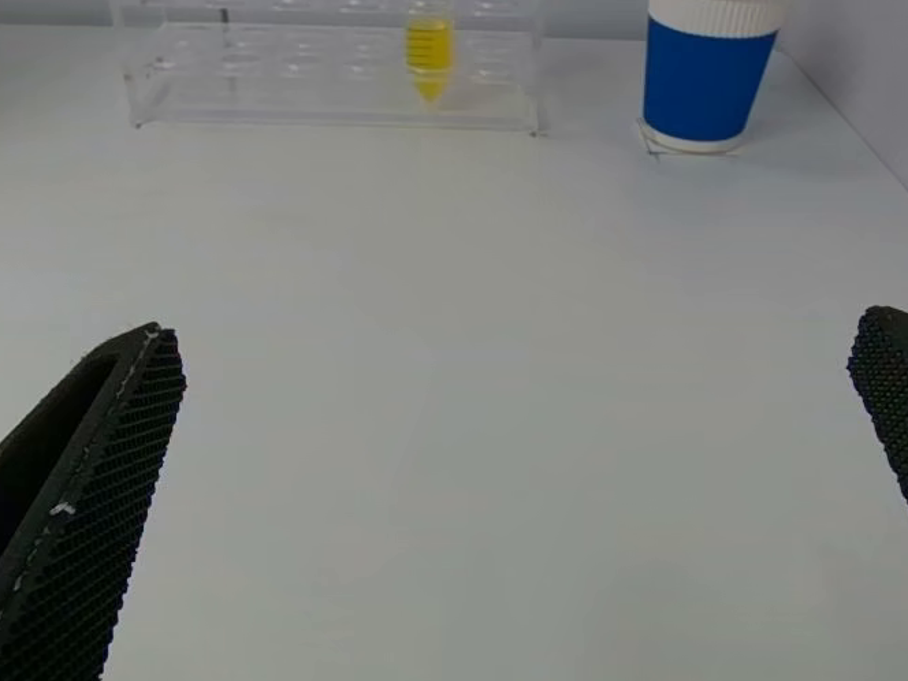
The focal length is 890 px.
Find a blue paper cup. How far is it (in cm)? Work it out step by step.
Location: (711, 25)
Endpoints: (647, 50), (767, 57)
Size in the image = sqrt((767 - 647)^2 + (57 - 50)^2) = 120 px
True size: about 6.3 cm
Distance from the camera = focal length * true size / size in the image = 890 * 6.3 / 120 = 46.7 cm
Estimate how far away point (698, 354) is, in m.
0.355
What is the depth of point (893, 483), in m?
0.299
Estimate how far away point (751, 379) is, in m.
0.343
